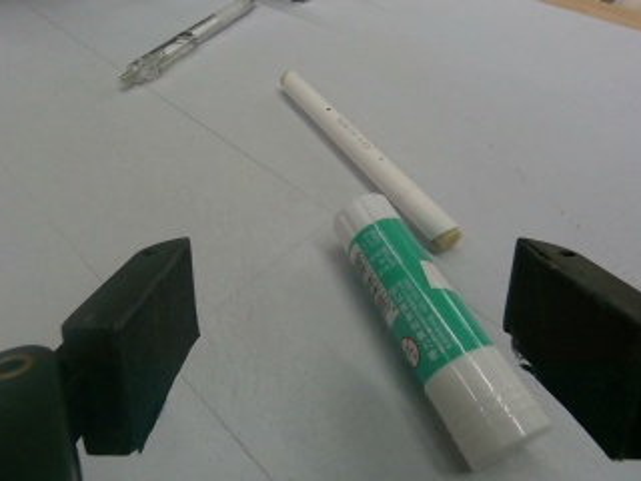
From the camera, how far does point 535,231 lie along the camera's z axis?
0.642ft

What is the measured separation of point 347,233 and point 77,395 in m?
0.115

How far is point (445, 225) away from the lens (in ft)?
0.596

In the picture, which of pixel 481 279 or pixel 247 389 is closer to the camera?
pixel 247 389

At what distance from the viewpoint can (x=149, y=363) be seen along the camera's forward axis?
7.4cm

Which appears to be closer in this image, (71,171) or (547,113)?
(71,171)

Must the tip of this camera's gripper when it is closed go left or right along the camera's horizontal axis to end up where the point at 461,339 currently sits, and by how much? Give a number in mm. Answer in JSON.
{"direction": "right", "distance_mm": 36}

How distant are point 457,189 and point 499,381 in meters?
0.109

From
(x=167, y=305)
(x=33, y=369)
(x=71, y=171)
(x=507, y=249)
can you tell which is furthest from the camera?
(x=71, y=171)

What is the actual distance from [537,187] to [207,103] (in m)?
0.186

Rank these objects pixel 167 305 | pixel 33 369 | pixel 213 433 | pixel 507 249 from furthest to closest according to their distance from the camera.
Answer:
pixel 507 249 → pixel 213 433 → pixel 167 305 → pixel 33 369

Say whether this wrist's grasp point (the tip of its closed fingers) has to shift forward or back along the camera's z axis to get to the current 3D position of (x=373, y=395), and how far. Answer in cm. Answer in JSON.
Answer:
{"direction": "forward", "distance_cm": 3.4}

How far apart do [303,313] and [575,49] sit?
0.283 metres

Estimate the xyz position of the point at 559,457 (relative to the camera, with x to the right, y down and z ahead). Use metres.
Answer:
(0.075, 0.068, 0.137)

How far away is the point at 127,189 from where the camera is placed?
207 millimetres

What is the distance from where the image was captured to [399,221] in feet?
0.543

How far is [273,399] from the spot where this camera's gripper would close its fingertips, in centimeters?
6.1

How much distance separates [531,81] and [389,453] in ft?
0.808

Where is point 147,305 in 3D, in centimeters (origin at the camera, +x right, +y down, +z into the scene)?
(-2.9, 1.1, 7.3)

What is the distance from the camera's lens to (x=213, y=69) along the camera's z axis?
281 mm

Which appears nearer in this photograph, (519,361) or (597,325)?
(597,325)

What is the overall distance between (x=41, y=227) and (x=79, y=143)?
61 millimetres

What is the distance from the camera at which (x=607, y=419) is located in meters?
0.072

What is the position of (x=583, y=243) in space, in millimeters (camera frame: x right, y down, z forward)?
(115, 1, 192)

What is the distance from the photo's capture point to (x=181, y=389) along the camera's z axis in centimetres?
14.6

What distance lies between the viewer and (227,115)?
248mm

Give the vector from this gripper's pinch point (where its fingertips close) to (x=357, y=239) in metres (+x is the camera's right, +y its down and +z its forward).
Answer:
(0.007, -0.007, 0.051)
